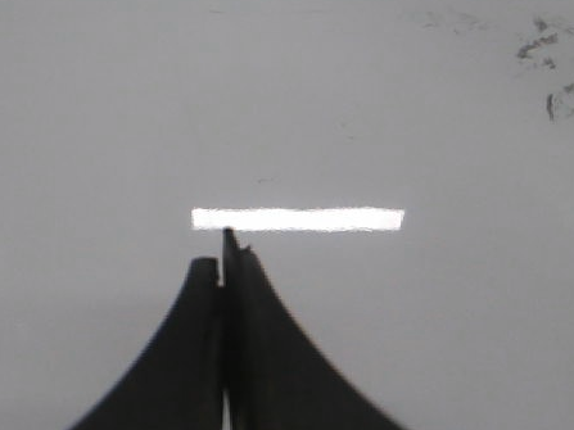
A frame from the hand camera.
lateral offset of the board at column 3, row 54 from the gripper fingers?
127 millimeters left
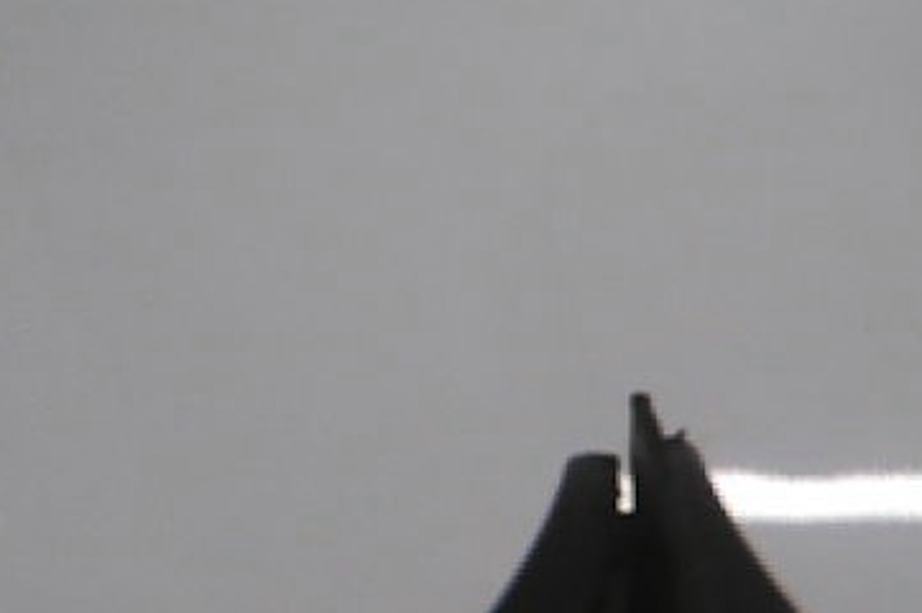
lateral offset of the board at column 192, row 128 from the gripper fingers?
134 millimeters left
